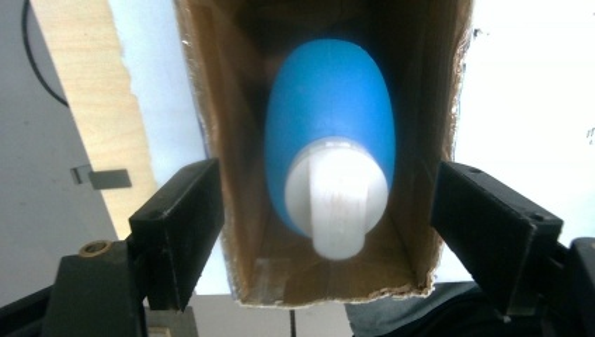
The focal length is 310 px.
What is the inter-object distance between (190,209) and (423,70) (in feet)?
0.37

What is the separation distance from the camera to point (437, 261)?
13.0 cm

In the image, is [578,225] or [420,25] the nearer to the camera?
[420,25]

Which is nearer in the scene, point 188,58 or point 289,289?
point 188,58

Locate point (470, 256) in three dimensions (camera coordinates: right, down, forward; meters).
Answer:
(0.047, 0.024, 0.083)

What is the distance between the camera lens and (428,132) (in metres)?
0.13

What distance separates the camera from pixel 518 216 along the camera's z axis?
0.218 ft

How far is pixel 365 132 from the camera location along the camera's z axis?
90 millimetres

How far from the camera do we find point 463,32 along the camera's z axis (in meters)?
0.10

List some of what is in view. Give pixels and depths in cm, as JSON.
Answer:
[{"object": "blue bottle", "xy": [330, 157], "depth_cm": 7.2}]

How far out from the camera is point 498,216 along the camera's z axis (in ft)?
0.24

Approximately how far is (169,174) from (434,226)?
28.0 cm

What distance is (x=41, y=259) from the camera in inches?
47.29

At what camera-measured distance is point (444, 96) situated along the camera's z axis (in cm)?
11.5

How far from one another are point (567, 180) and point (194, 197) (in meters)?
0.35

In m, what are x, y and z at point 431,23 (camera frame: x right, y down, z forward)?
(0.054, -0.059, 0.123)

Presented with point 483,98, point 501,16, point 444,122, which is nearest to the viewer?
point 444,122

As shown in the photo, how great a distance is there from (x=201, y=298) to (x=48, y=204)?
2.187ft
